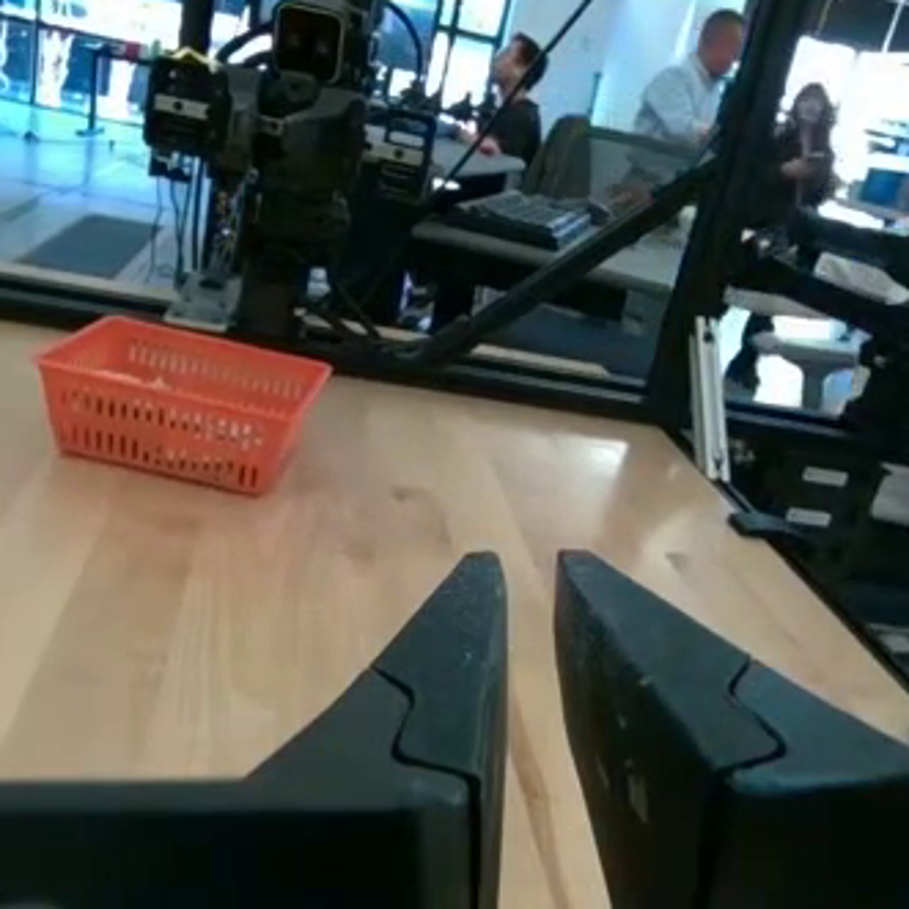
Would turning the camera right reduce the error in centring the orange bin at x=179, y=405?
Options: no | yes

no

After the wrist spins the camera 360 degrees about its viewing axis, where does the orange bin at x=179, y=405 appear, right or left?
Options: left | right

left

